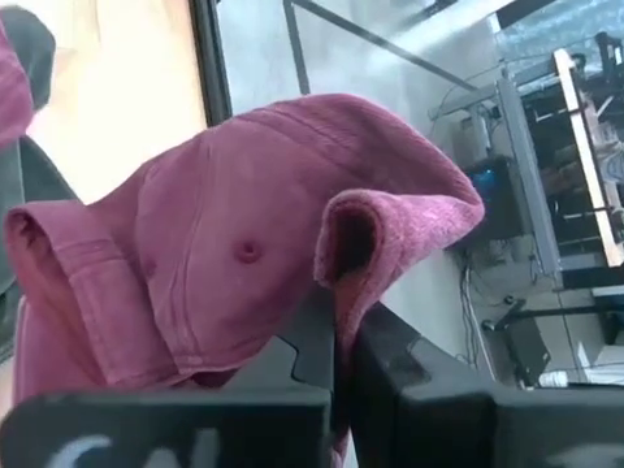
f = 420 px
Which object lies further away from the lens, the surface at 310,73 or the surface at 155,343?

surface at 310,73

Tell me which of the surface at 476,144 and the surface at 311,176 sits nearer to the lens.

surface at 311,176

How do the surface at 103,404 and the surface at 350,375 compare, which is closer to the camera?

surface at 103,404

